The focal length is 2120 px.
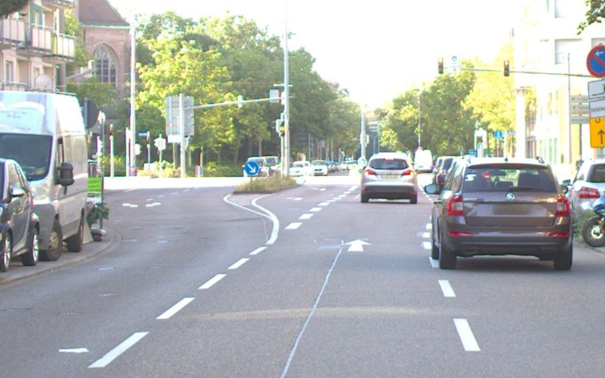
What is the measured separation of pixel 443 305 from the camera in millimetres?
21195

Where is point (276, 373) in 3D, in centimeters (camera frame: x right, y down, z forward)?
(-18, 127, 1473)

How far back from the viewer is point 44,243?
3032 centimetres

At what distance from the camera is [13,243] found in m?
28.8

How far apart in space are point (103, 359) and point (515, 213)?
10777mm

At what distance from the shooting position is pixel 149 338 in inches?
711

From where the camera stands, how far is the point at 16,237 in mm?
28737

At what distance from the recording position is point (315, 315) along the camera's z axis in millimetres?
19881

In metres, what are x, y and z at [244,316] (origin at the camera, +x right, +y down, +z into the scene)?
(-0.55, 1.20, 20.16)

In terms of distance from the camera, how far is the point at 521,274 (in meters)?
27.0

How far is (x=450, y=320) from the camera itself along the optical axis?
19.5 m

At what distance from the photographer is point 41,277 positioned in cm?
2841

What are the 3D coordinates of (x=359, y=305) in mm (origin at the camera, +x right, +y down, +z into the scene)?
(570, 1150, 21193)
